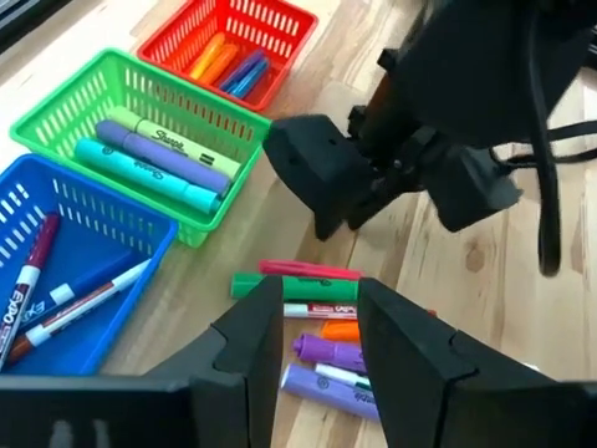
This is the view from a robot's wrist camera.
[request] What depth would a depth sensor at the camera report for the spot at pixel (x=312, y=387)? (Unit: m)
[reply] 0.270 metres.
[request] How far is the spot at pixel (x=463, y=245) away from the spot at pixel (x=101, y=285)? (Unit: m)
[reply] 0.307 metres.
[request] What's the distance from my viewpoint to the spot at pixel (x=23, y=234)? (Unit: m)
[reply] 0.272 metres.
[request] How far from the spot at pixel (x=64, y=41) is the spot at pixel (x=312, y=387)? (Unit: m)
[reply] 0.388 metres.
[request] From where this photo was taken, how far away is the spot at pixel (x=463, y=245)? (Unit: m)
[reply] 0.376 metres.
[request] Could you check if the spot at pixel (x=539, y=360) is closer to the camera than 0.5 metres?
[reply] Yes.
